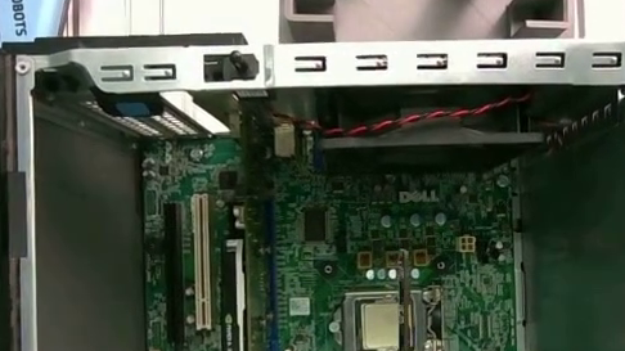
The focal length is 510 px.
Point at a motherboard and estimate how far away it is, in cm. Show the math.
Location: (270, 266)
Edges: (148, 320), (514, 315)
Span in pixels = √((514 − 148)² + (320 − 315)²) = 366 px
Physical span ≈ 24.2 cm
Depth = focal length × physical span ÷ span in pixels = 510 × 24.2 ÷ 366 = 33.7 cm
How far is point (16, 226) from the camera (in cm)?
18.0
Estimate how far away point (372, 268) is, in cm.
33.7
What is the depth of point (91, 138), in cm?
27.5
